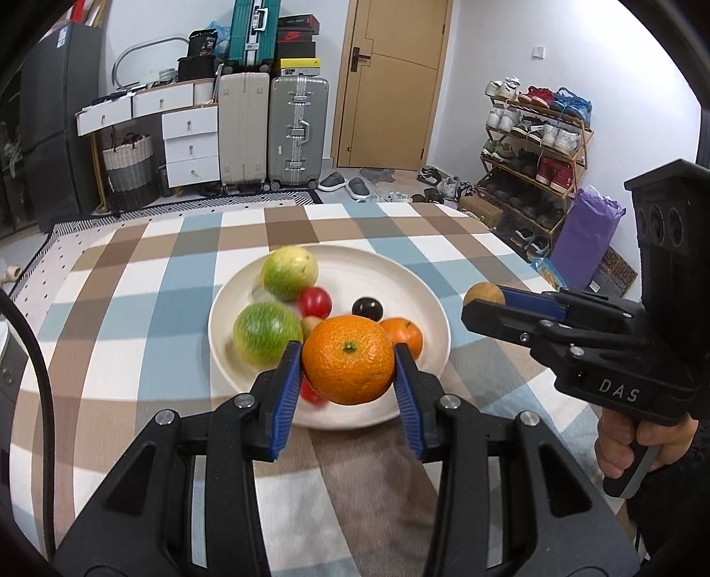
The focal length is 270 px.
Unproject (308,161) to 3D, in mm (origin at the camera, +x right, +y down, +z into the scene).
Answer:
(-317, -956, 2072)

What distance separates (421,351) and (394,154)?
3.014 metres

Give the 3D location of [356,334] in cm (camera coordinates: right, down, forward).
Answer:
(0.4, 2.4, 11.6)

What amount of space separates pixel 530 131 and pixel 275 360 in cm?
183.8

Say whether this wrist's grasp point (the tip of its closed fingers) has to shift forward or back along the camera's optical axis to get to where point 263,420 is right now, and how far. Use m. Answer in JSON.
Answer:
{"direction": "back", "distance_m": 0.061}

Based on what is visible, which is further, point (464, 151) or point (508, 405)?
point (464, 151)

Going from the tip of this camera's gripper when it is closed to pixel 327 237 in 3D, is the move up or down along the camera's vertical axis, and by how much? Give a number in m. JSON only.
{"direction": "up", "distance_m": 0.096}

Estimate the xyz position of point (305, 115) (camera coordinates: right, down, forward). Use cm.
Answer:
(-32.2, -125.5, 181.6)

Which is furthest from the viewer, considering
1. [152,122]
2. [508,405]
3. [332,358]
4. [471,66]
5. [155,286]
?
[471,66]

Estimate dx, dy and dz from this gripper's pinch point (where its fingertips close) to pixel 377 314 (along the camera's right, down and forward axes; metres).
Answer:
(0.029, 0.000, 0.129)

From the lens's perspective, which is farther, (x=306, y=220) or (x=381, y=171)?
(x=381, y=171)

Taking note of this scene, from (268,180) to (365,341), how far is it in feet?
7.413

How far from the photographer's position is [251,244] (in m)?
0.371

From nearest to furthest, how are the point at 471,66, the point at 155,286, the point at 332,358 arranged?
the point at 332,358 < the point at 155,286 < the point at 471,66

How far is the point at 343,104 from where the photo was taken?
7.608ft

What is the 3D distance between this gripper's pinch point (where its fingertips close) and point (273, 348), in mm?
84

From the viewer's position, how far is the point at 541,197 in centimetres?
144.8

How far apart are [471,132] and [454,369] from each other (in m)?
2.732

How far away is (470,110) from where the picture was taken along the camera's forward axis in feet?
7.016

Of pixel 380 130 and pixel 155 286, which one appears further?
pixel 380 130

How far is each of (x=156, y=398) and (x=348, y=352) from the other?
190 millimetres

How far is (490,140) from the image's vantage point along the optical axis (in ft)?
5.356

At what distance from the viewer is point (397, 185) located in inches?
96.43

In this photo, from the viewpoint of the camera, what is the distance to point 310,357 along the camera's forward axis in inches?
4.42

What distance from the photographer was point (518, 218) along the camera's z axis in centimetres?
150.1

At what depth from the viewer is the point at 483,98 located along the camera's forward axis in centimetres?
193.1

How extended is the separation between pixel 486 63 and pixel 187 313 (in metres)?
2.937
